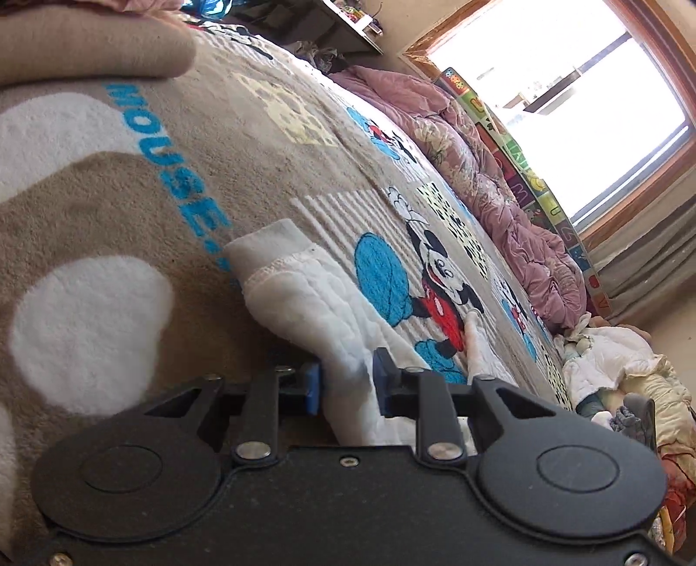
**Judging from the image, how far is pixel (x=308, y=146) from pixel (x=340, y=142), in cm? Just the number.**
11.6

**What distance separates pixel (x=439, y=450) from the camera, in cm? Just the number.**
5.9

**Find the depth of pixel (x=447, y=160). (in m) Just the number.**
1.283

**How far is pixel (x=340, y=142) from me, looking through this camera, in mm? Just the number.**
465

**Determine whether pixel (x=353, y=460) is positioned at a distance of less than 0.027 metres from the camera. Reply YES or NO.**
NO

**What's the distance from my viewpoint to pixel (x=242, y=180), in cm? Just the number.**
22.4

